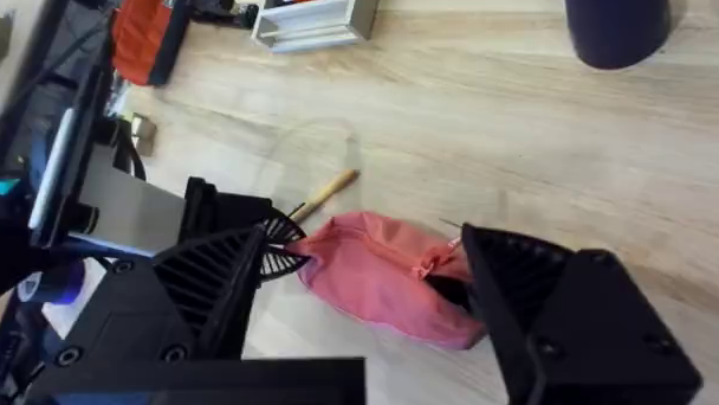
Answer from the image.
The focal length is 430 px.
Who is nearer to the camera, the point at (18, 31) or the point at (498, 65)? It's the point at (498, 65).
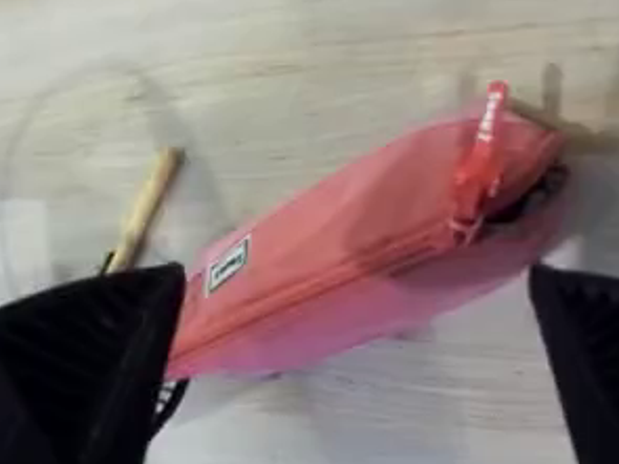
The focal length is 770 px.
Who is nearer to the camera, the point at (78, 196) or the point at (301, 85)? It's the point at (301, 85).
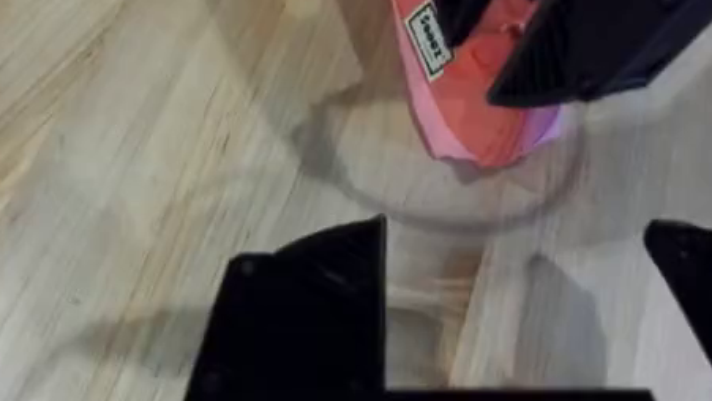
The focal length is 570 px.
Who is nearer to the camera, the point at (393, 311) or the point at (662, 86)? It's the point at (393, 311).
